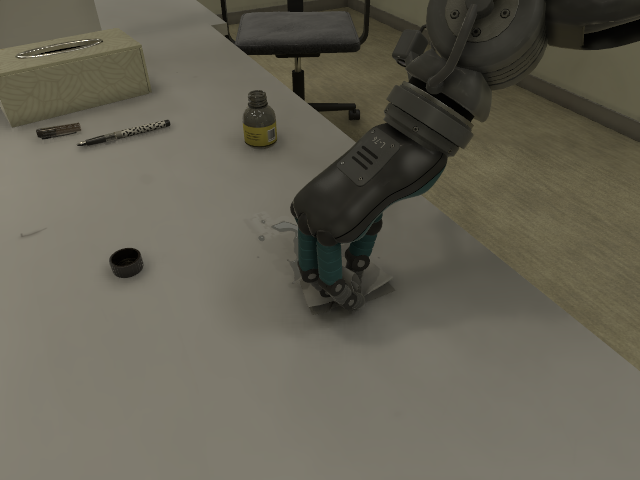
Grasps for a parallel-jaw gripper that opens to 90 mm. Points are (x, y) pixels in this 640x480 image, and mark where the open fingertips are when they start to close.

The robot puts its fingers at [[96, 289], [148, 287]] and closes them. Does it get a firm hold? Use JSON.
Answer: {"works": false, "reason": "misses"}

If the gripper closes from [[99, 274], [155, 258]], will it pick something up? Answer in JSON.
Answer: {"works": true}

